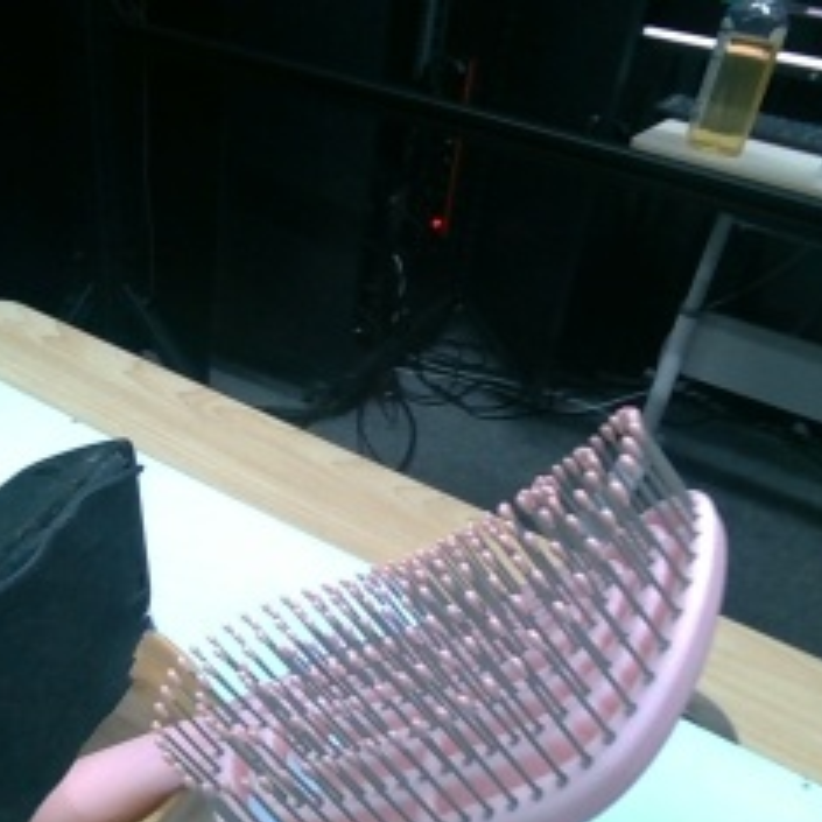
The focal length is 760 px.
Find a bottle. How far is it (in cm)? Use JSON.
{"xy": [739, 43], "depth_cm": 98.0}
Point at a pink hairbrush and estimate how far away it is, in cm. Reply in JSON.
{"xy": [438, 701], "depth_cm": 13.2}
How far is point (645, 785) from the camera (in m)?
0.290
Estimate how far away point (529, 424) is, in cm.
175.4
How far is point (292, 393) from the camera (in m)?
1.583
